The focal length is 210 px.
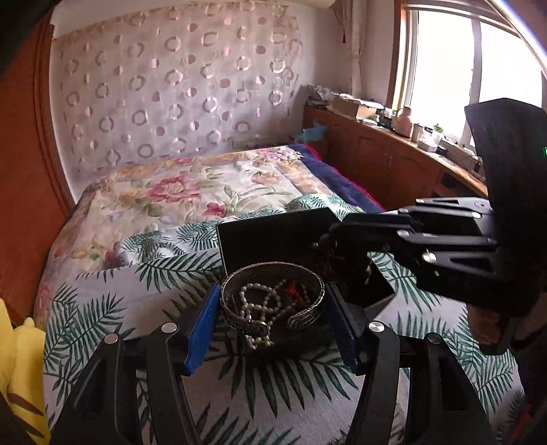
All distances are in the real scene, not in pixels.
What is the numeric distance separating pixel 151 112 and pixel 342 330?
6.489ft

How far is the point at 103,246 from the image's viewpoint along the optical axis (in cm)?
55.5

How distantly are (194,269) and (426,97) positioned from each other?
2090mm

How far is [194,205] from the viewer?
0.804 metres

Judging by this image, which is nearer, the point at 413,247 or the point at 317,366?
the point at 413,247

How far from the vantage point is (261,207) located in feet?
2.682

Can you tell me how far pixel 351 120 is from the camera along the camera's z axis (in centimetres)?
143.5

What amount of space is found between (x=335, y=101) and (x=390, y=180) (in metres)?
0.879

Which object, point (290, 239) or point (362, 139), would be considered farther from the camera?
point (362, 139)

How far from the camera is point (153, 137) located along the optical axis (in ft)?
4.938

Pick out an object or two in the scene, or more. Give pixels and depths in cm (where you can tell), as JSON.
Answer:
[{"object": "floral bedspread", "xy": [177, 191], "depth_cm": 89.1}, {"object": "pearl strand", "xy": [254, 304]}, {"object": "open black box", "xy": [273, 232], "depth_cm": 22.3}, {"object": "silver cuff bangle", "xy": [239, 317]}, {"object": "palm-leaf cloth", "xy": [163, 270], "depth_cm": 22.3}]

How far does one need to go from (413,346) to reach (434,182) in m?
1.348

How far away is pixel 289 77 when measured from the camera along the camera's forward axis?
1.627 m

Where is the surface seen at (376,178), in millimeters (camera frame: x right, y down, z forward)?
(776, -413, 1414)

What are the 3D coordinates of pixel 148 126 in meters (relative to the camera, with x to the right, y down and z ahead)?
(-1.080, -0.927, 1.422)

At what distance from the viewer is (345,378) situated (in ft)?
0.476

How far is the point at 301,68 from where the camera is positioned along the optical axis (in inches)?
62.93

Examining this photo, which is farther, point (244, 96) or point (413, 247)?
point (244, 96)
